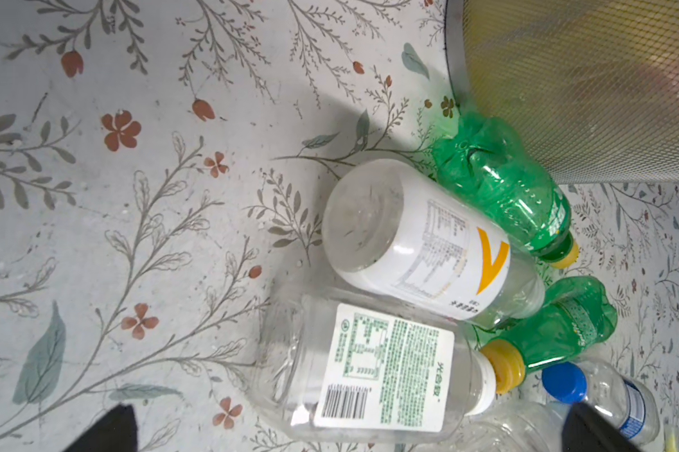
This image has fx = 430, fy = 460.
Does dragging the orange cap at (507, 363) rightward take it away from the middle of the image?
A) yes
B) no
-> A) yes
In the camera image, if the gripper moves a little to the right, is it moving away from or toward the orange cap at (507, 363)?
A) away from
B) toward
-> B) toward
